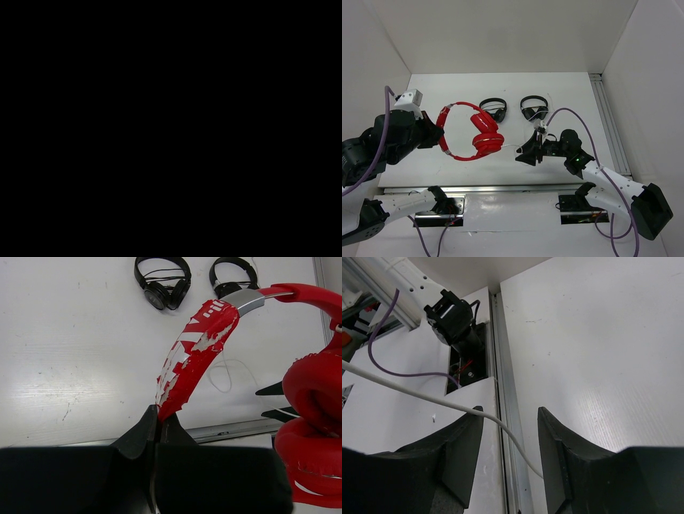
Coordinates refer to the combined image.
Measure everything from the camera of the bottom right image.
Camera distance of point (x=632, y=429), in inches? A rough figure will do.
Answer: It's roughly 11 inches from the lens.
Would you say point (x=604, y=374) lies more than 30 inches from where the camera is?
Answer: No.
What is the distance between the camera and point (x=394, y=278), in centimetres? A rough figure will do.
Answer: It's about 38 centimetres away.
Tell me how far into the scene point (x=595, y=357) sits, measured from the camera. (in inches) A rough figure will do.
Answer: It's 15 inches away.
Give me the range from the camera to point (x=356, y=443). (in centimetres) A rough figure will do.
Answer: The camera is 51 centimetres from point (x=356, y=443).
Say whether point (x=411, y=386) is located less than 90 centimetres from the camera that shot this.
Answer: Yes.
